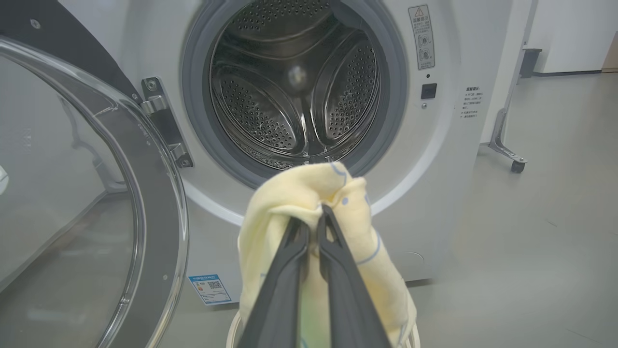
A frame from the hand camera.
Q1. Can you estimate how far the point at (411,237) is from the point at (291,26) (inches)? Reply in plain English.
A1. Roughly 17.0 in in a straight line.

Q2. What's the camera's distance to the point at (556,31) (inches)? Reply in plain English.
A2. I'd estimate 81.7 in.

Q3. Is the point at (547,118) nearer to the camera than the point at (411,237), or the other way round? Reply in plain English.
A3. Closer: the point at (411,237)

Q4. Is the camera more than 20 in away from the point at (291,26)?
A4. Nope

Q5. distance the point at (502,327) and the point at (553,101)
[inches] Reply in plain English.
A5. About 85.1 in apart.

